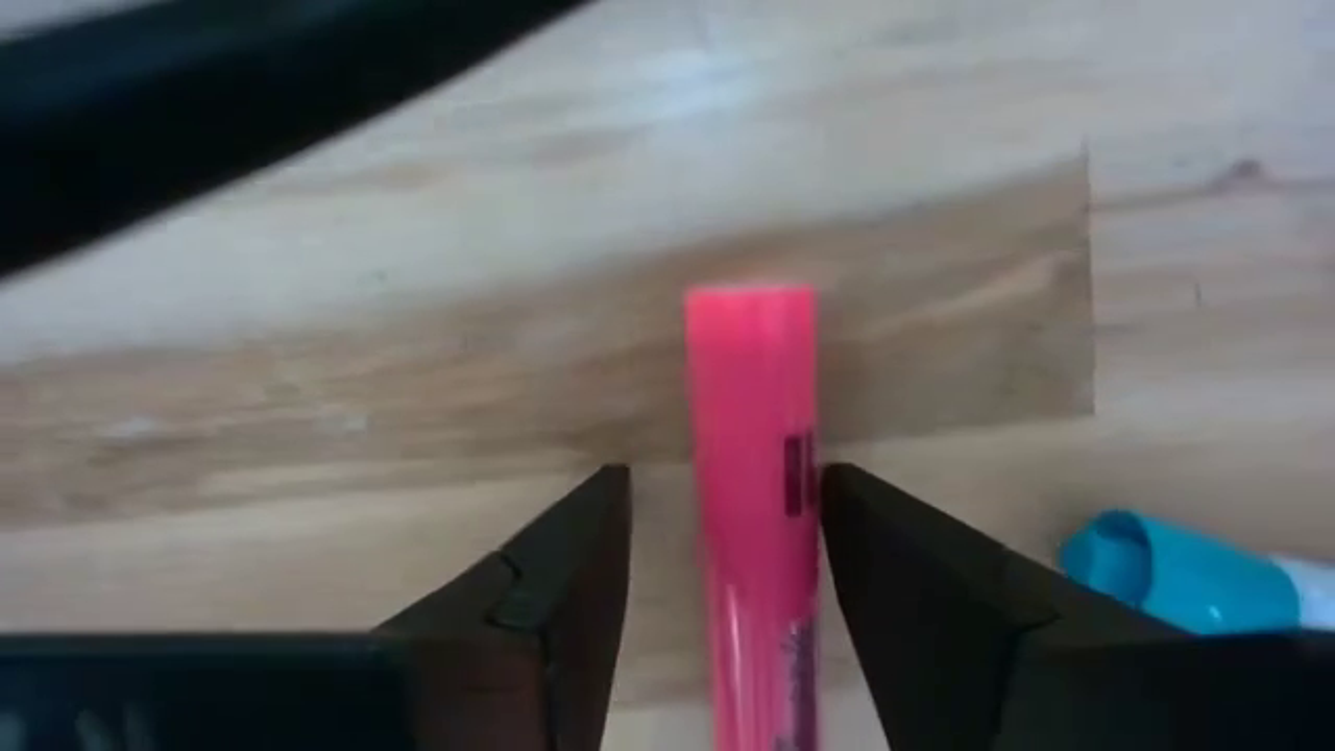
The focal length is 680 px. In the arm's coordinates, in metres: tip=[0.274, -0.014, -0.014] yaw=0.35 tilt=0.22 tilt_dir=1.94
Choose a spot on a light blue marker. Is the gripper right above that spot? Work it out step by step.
Light blue marker: pixel (1179, 574)
Spot straight below the gripper: (734, 499)
Offset right in the picture: about 0.065 m
Offset up in the picture: about -0.008 m
Picture right, in the arm's axes = (cos(yaw), sin(yaw)) = (cos(0.35), sin(0.35)) = (0.939, 0.343)
Picture up, in the arm's axes = (-sin(yaw), cos(yaw)) = (-0.343, 0.939)
Move = offset right * picture right + offset up * picture up = 0.065 * (0.939, 0.343) + (-0.008) * (-0.343, 0.939) = (0.064, 0.015) m
Target = tip + move = (0.274, -0.014) + (0.064, 0.015) = (0.338, 0.001) m
Distance to move = sqrt(0.064^2 + 0.015^2) = 0.066 m
Lined up (within 0.02 m)? 0.066 >= 0.02, so no
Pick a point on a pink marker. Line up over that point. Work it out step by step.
Pink marker: pixel (754, 501)
Spot straight below the gripper: (734, 499)
Offset right in the picture: about 0.003 m
Offset up in the picture: about 0.002 m
Picture right, in the arm's axes = (cos(yaw), sin(yaw)) = (cos(0.35), sin(0.35)) = (0.939, 0.343)
Picture up, in the arm's axes = (-sin(yaw), cos(yaw)) = (-0.343, 0.939)
Move = offset right * picture right + offset up * picture up = 0.003 * (0.939, 0.343) + 0.002 * (-0.343, 0.939) = (0.002, 0.003) m
Target = tip + move = (0.274, -0.014) + (0.002, 0.003) = (0.276, -0.011) m
Distance to move = sqrt(0.002^2 + 0.003^2) = 0.004 m
Lined up to begin with (within 0.02 m)? 0.004 < 0.02, so yes
